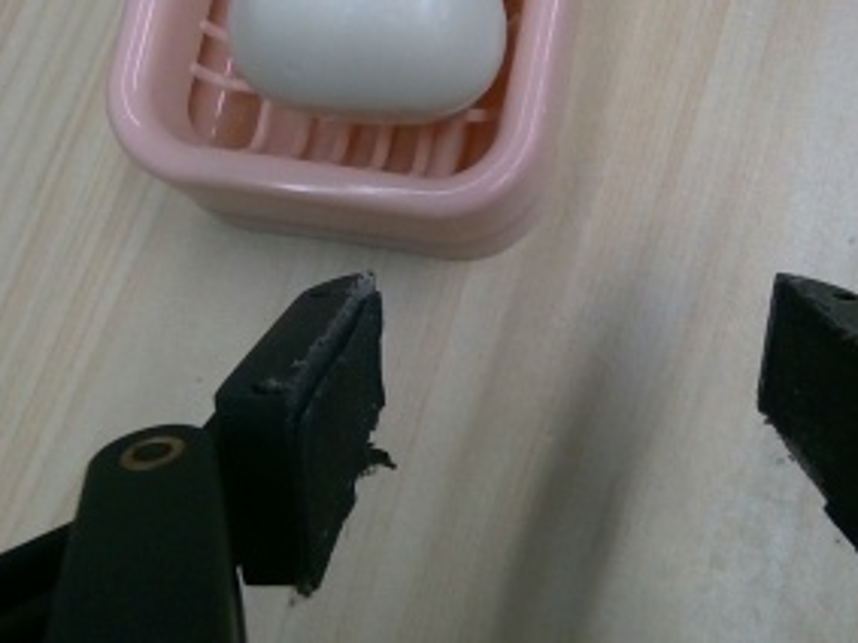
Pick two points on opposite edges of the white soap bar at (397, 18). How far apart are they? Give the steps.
Actual span ≈ 4.7 cm
Edges: (231, 18), (504, 18)
Span in the image = 504 - 231 = 273 px
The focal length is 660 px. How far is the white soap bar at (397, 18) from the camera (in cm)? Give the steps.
Depth = focal length · actual span / span in the image = 660 · 4.7 / 273 = 11.4 cm
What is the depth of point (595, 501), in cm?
14.2
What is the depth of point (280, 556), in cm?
7.0
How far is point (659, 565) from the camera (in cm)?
14.0
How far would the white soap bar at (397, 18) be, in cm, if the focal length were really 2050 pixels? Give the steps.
Depth = focal length · actual span / span in the image = 2050 · 4.7 / 273 = 35.3 cm
